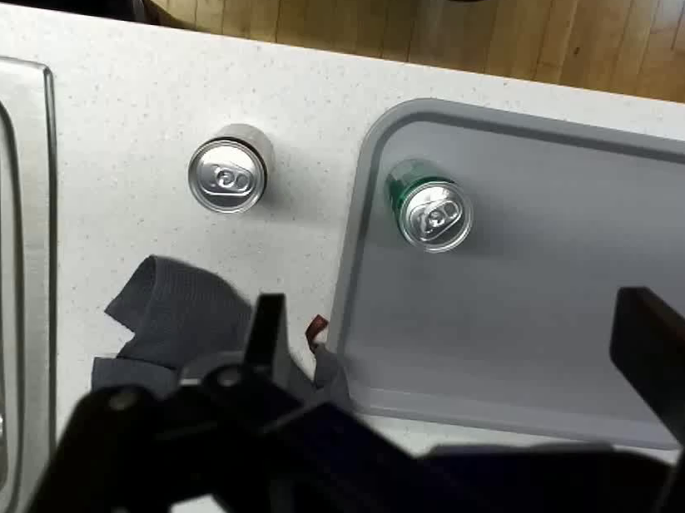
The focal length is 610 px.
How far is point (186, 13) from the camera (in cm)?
130.6
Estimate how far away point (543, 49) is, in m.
1.362
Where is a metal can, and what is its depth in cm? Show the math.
Location: (432, 209)
Endpoints: (397, 227), (455, 183)
Size in pixels = √((455 - 397)² + (227 - 183)²) = 73 px
True size ≈ 5.3 cm
Distance from the camera = focal length × true size / size in pixels = 610 × 5.3 / 73 = 44.3 cm
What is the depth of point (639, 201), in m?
0.555
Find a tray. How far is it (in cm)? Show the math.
Location: (473, 325)
Endpoints: (540, 433), (592, 127)
Size in pixels = √((592 - 540)² + (433 - 127)²) = 310 px
True size ≈ 30.8 cm
Distance from the camera = focal length × true size / size in pixels = 610 × 30.8 / 310 = 60.6 cm
